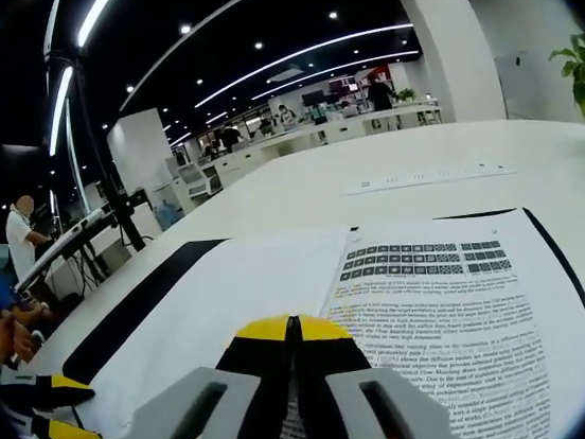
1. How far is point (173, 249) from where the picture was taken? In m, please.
Depth: 0.36 m.
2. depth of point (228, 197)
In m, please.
It's 0.59 m away.
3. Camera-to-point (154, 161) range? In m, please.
Point (154, 161) sits about 3.85 m away.
